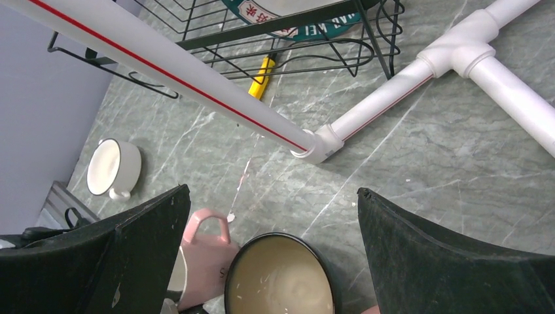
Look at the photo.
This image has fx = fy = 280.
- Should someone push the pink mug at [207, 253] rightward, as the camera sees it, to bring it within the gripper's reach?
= yes
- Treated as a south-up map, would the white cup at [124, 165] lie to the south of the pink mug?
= yes
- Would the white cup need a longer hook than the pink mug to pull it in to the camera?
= yes
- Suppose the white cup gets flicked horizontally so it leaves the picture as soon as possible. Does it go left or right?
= left
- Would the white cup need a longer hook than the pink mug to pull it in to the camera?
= yes
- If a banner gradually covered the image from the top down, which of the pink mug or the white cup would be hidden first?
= the white cup
